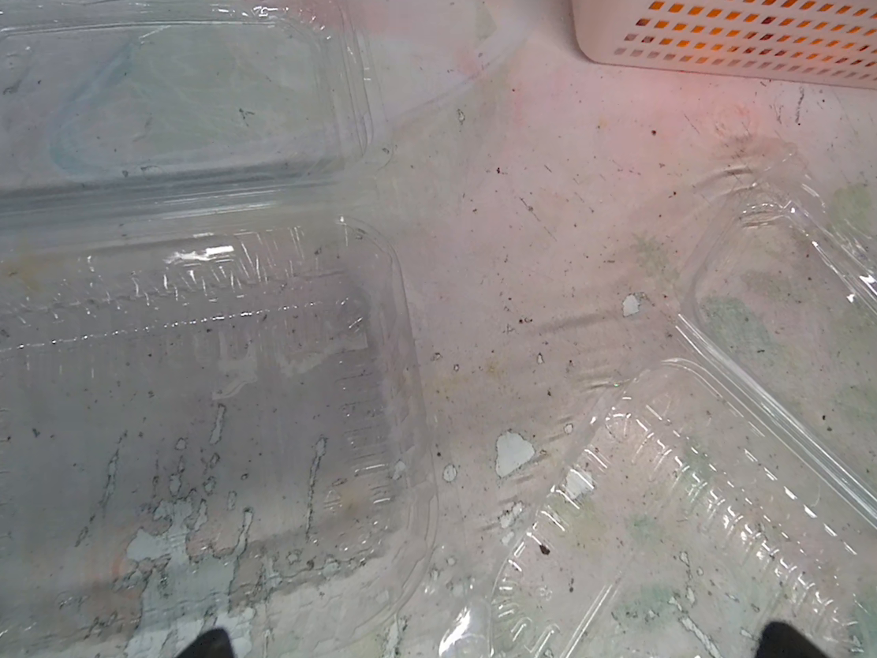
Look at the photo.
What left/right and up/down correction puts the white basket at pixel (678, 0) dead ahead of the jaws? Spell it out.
nine centimetres to the right, ten centimetres up
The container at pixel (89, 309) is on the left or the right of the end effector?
left
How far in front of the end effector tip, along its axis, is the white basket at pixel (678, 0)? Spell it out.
twenty-three centimetres
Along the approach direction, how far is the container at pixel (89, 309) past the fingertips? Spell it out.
fifteen centimetres
